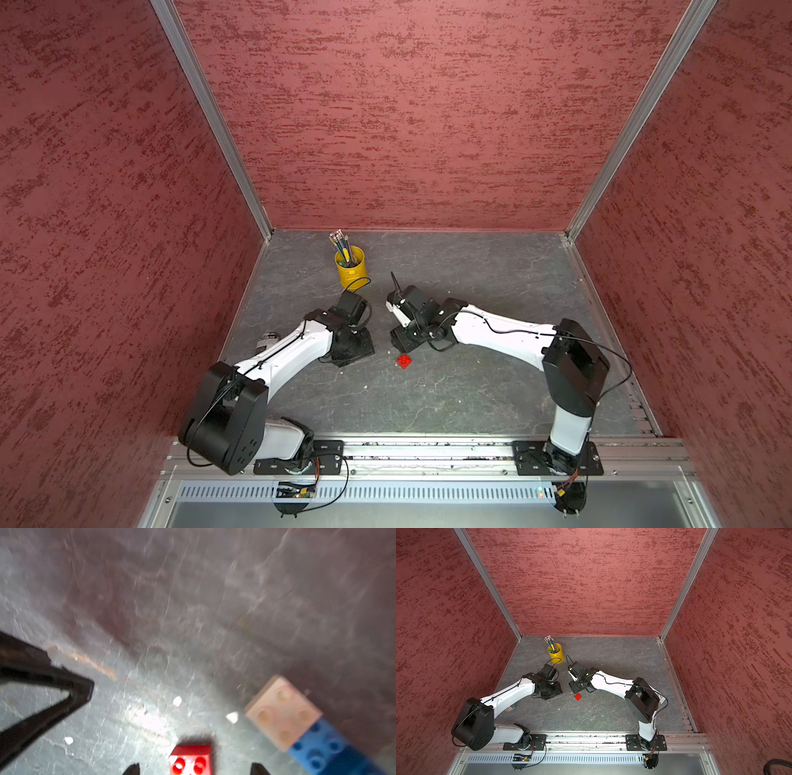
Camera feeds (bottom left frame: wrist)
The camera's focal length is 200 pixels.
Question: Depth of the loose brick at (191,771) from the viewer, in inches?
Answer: Looks like 5.9 inches.

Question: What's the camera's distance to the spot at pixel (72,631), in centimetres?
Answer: About 19.4 centimetres from the camera.

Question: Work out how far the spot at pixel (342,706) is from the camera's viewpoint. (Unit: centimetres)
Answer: Depth: 15.5 centimetres.

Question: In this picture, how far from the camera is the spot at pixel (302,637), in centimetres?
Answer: It's 16.2 centimetres away.

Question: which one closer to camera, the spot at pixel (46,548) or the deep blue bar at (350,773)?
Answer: The deep blue bar at (350,773), I think.

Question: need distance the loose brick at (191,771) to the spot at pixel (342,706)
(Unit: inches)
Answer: approx 4.9 inches

